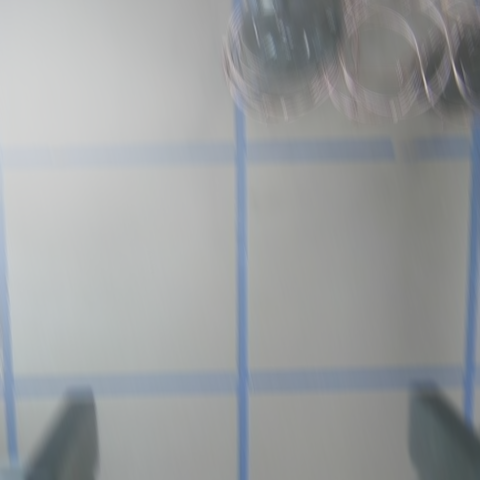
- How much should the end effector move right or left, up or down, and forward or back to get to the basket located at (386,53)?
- 159 millimeters to the right, 183 millimeters up and 361 millimeters forward
